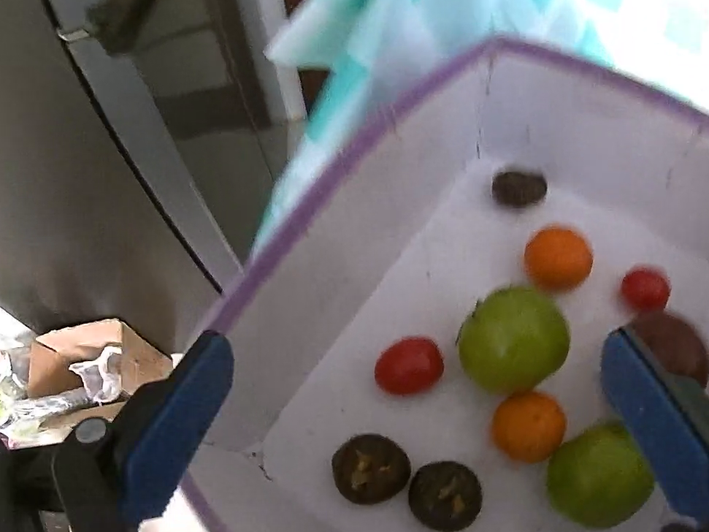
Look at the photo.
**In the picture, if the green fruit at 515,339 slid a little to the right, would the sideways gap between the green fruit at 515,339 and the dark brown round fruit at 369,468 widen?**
Yes.

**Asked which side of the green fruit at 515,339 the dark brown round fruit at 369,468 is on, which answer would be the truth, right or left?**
Left.

